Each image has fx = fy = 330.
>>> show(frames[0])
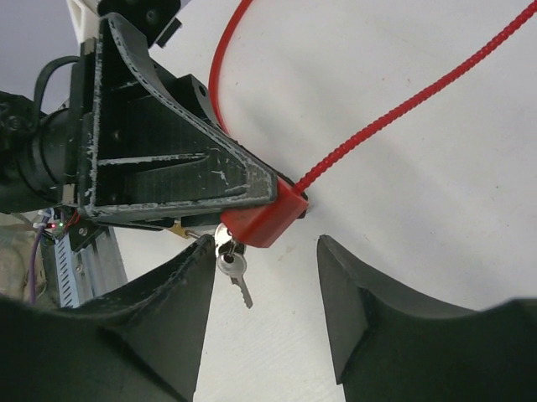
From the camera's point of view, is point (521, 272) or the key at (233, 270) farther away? point (521, 272)
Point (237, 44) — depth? Estimated at 19.9 in.
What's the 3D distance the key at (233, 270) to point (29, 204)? My estimate is 6.1 in.
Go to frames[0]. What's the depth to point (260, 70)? Roughly 18.0 in from the viewpoint.
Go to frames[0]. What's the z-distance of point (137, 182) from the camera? Somewhere near 5.9 in.
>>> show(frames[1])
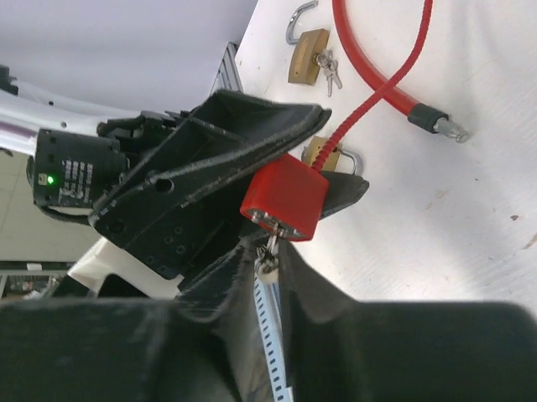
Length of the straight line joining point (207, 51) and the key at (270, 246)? Estimated: 29.0 in.
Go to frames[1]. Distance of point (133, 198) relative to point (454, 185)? Approximately 8.5 in.
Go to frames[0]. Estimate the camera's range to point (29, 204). I'd say 8.3 in.
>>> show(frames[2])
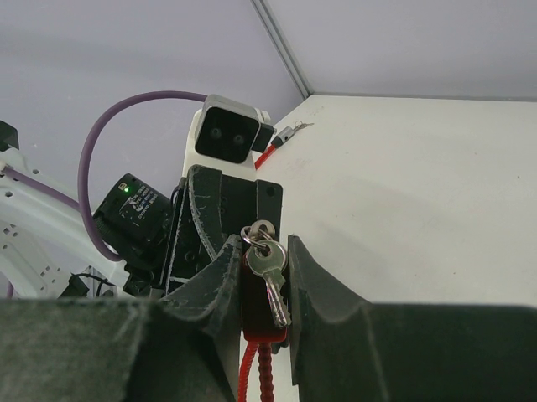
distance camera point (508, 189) Looks like 15.0 in.
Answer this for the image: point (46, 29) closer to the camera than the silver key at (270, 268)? No.
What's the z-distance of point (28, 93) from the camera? Around 27.9 in.
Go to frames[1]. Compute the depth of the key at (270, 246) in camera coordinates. Its depth is about 5.6 in.
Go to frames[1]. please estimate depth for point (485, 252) It's about 8.4 in away.
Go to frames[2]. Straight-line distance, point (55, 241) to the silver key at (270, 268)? It's about 11.8 in.
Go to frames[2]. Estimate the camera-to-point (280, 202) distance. Depth: 9.3 in.
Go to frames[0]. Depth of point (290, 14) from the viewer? It's about 18.6 in away.
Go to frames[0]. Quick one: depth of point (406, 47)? Looks like 14.2 in.
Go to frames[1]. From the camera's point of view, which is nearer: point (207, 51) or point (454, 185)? Point (454, 185), it seems.
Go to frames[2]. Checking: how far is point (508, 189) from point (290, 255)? Looks like 14.9 in.
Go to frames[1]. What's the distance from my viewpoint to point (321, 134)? 15.3 in or so.
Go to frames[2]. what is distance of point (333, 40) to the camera It's 29.8 in away.
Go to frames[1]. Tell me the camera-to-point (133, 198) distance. That's 6.2 in.
